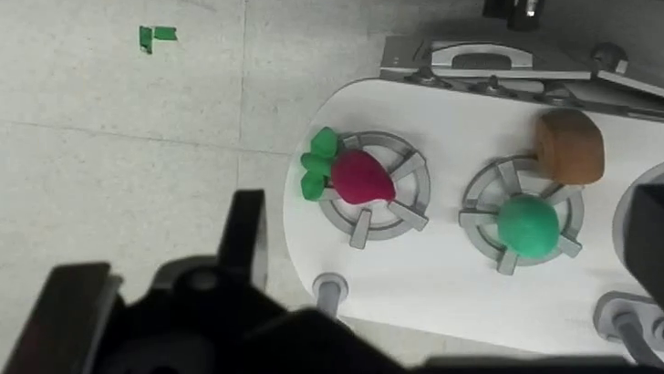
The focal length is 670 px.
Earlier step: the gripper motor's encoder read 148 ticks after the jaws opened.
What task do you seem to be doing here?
You seem to be picking up or moving toy food on a toy kitchen stove.
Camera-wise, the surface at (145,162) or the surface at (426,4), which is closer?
the surface at (426,4)
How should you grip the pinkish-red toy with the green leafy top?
Gently, around its rounded body
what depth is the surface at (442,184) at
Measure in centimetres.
81.3 centimeters
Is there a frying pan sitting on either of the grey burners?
No, there isn't
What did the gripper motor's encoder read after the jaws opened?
148 ticks
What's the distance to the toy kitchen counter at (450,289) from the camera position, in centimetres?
86.0 centimeters
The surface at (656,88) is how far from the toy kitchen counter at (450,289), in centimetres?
35.0 centimeters
